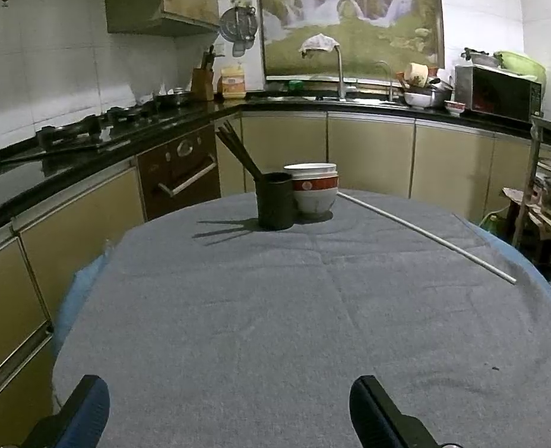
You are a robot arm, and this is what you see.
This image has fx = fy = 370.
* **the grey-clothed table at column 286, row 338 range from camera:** 0.440 m.
